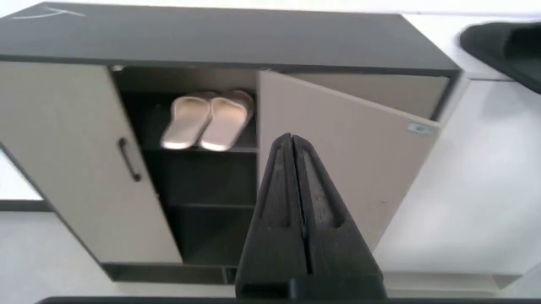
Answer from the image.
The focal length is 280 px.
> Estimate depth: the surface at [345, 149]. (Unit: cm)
29.3 cm
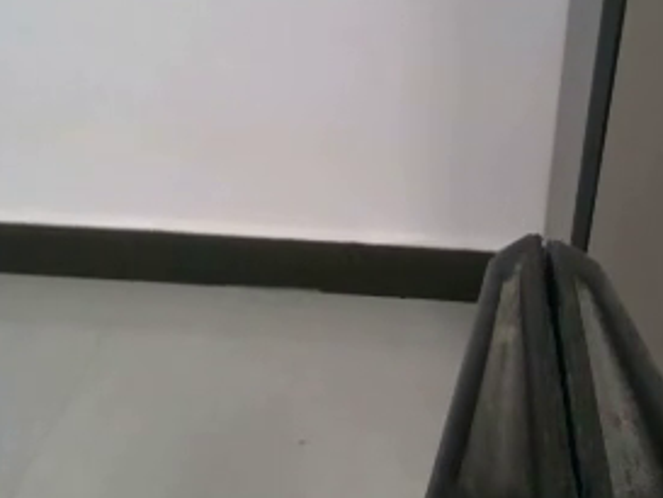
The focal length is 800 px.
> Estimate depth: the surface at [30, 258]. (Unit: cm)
72.2 cm
